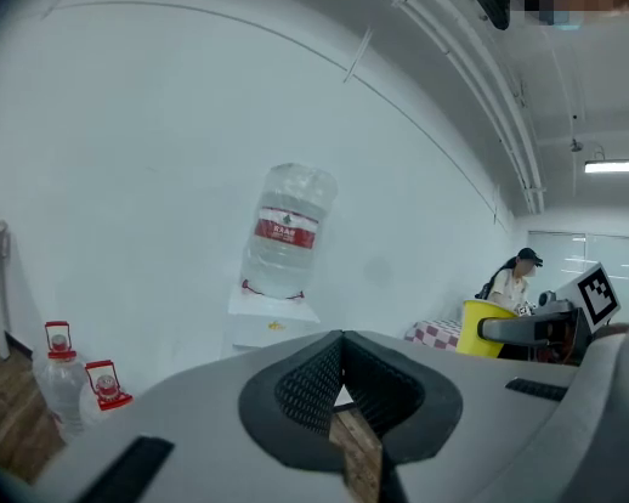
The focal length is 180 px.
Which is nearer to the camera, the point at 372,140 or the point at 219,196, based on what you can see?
the point at 219,196

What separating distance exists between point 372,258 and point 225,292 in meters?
0.72

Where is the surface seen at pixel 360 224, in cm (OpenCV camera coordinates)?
(23.1, -14.0, 90.6)

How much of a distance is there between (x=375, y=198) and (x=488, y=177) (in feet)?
6.39

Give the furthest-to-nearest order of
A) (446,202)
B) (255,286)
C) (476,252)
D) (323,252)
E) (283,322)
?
1. (476,252)
2. (446,202)
3. (323,252)
4. (255,286)
5. (283,322)

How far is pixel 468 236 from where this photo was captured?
4.520ft

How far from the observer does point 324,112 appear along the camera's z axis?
769 mm

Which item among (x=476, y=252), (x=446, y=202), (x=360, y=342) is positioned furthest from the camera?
(x=476, y=252)

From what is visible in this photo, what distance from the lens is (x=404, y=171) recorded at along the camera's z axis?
39.08 inches

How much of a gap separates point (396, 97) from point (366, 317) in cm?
143.2

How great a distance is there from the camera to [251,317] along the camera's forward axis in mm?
485

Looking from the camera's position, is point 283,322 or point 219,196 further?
point 219,196

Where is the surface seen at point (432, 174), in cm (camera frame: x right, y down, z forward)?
(84.8, -56.3, 109.8)

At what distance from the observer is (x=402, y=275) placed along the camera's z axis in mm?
1061

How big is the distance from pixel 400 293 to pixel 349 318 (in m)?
0.39

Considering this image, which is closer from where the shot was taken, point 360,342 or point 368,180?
point 360,342

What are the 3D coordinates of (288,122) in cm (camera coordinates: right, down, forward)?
(-13.0, -57.4, 71.6)

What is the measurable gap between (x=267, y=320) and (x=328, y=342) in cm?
45.4

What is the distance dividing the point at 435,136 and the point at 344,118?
0.85m

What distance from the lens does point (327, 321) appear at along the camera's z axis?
2.939 ft

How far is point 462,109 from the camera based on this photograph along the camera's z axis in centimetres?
119.8

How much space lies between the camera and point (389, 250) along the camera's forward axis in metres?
1.00

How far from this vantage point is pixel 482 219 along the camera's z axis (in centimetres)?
150.3
